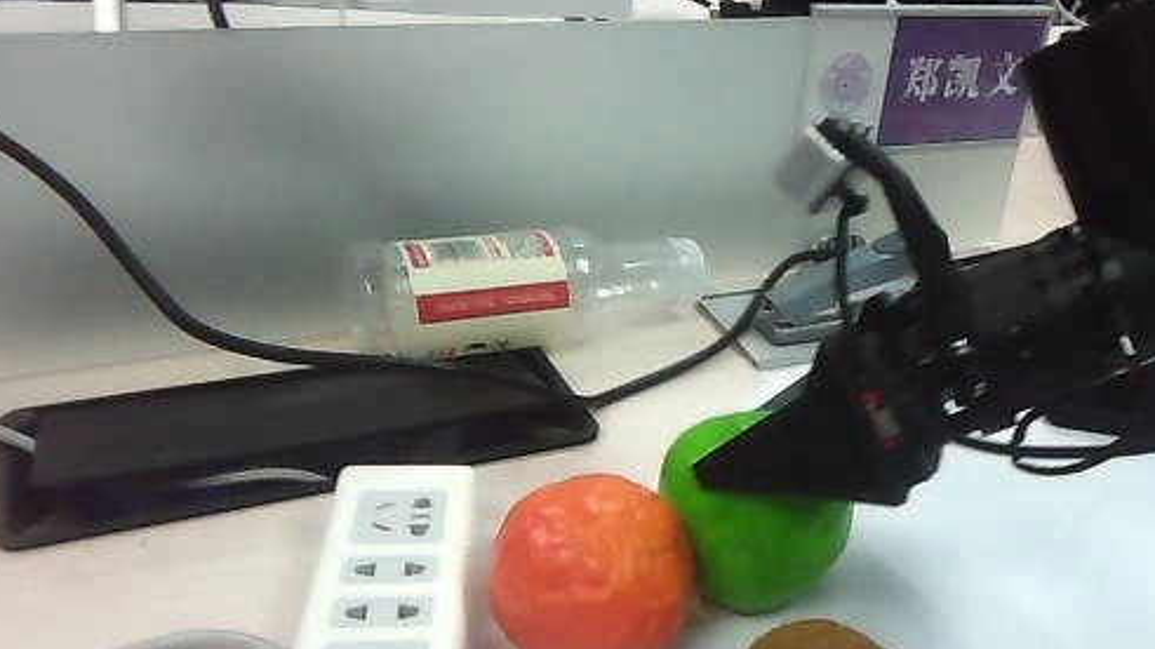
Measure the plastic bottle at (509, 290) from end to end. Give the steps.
True size ≈ 19.7 cm
Edges: (361, 303), (706, 274)
Size in the image = √((706 - 361)² + (303 - 274)²) = 346 px
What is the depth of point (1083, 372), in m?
0.363
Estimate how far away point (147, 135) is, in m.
0.506
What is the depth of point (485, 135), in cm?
57.9
